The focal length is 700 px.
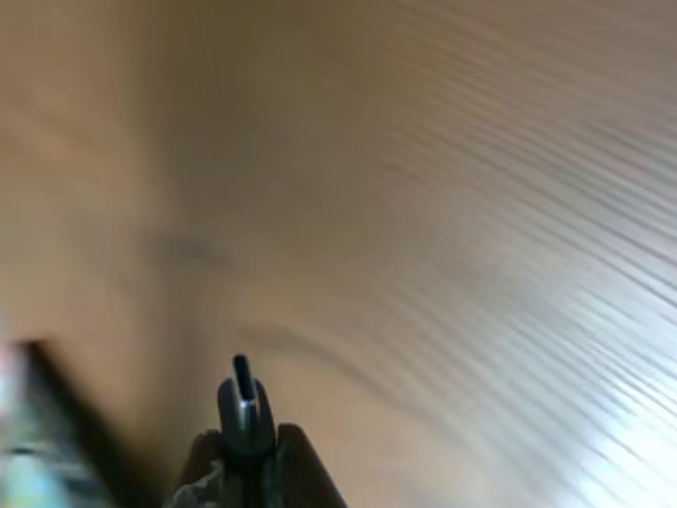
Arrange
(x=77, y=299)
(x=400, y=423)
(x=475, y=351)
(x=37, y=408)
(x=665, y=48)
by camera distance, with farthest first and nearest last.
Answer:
1. (x=37, y=408)
2. (x=77, y=299)
3. (x=400, y=423)
4. (x=475, y=351)
5. (x=665, y=48)

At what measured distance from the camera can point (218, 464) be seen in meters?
0.081

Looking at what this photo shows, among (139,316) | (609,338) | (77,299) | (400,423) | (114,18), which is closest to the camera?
(609,338)

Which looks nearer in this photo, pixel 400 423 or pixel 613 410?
pixel 613 410

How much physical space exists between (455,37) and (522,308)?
0.291 ft

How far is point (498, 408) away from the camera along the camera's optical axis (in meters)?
0.246

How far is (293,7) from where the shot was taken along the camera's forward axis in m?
0.272

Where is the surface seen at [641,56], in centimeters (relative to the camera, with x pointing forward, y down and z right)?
(19.1, -5.2, 7.8)

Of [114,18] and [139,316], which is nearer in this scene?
[114,18]

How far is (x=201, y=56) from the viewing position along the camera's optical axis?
0.318m

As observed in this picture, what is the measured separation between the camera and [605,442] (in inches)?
8.73

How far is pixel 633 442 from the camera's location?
8.51 inches

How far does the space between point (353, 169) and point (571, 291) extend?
0.091m

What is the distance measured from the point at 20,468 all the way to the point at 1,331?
63.4 cm

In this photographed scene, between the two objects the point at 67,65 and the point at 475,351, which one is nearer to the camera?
the point at 475,351

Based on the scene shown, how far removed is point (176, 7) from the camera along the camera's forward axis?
32.3cm

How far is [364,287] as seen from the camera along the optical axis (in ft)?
0.910

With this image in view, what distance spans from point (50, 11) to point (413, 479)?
1.144ft

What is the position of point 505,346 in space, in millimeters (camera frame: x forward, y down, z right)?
(238, 30, 53)

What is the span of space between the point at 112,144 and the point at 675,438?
0.313 meters

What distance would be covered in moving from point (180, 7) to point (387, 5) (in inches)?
4.99

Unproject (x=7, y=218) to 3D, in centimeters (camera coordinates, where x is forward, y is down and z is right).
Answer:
(53.8, -2.9, -27.3)

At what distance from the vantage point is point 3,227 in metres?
0.550
